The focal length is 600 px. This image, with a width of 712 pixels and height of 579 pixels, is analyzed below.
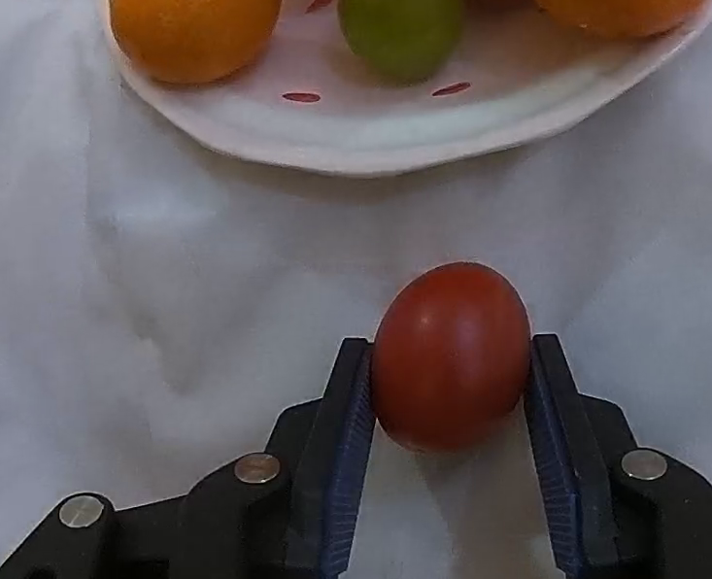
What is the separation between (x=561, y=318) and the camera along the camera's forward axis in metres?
0.123

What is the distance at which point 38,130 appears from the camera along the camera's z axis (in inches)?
7.20

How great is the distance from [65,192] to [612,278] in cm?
16.1

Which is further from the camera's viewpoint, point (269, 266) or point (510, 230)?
point (269, 266)

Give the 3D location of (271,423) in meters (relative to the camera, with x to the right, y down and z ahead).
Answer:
(-0.022, 0.034, 0.147)

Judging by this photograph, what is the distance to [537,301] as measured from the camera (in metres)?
0.126

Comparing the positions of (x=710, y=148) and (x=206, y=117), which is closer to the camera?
(x=710, y=148)

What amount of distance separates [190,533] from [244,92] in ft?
0.362

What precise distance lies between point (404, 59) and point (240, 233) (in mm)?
60

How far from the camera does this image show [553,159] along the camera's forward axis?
0.411ft

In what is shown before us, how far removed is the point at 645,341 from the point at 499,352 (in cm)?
3.4

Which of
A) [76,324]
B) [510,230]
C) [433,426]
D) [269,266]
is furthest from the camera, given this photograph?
[76,324]

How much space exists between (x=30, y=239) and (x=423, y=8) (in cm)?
14.5

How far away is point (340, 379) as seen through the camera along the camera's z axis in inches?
4.18

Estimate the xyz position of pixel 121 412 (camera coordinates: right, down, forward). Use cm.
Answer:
(-6.8, 3.7, 16.3)

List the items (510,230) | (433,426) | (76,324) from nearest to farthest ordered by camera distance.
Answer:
(433,426), (510,230), (76,324)

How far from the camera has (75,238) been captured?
172 mm

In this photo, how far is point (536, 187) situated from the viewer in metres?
0.127

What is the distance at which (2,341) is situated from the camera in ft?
0.585

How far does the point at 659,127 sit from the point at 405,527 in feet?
0.347

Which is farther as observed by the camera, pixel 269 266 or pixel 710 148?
pixel 269 266

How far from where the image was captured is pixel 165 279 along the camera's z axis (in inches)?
6.27

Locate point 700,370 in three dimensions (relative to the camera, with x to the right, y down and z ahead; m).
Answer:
(0.069, 0.019, 0.106)
